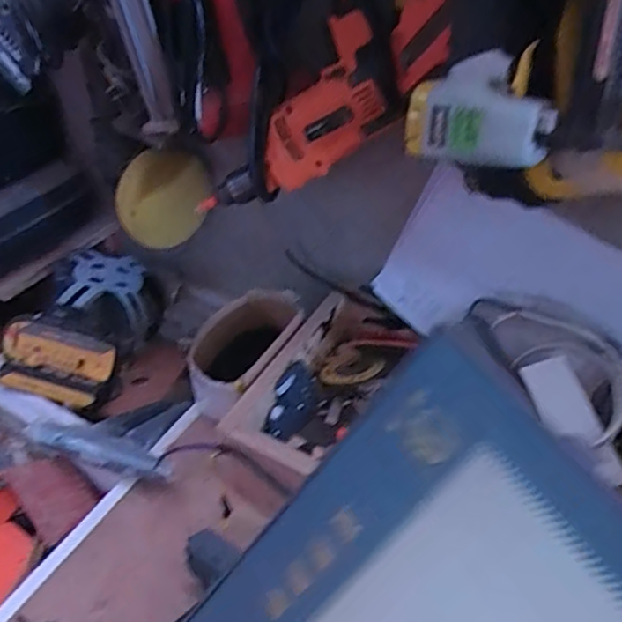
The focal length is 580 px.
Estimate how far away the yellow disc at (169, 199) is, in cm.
82.1
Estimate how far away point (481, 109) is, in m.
0.450
